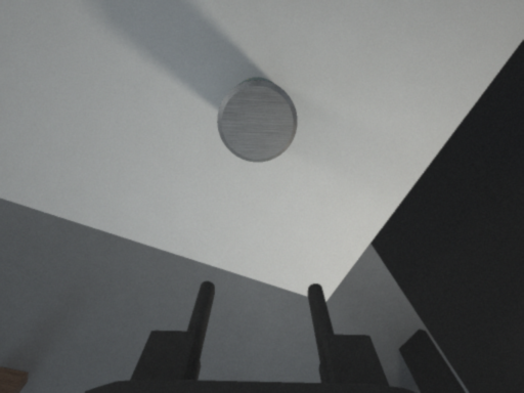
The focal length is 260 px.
What is the depth gap between the gripper fingertips and the spot at (262, 215), along the approach direction only?
1: 0.995 metres 2: 0.483 metres 3: 2.051 metres 4: 0.234 metres
-> 4
What's the left/right, up/down, in/out move that gets the jaws onto the can?
1: left by 0.005 metres, up by 0.066 metres, forward by 0.113 metres 2: left by 0.005 metres, down by 0.066 metres, forward by 0.113 metres
-> 1
Shift needed to aim at the spot at (442, 91), excluding any forward motion?
1: left by 0.217 metres, down by 0.078 metres 2: right by 0.217 metres, up by 0.078 metres 3: left by 0.217 metres, up by 0.078 metres 4: right by 0.217 metres, down by 0.078 metres
-> 2
How far does the hand need to go straight ahead to be even with the spot at (295, 209)?
1: 0.236 metres 2: 0.440 metres
-> 1
Hey, is the hand aimed at the spot at (262, 215) to within about 0.04 metres?
1: Yes 2: No
-> 2
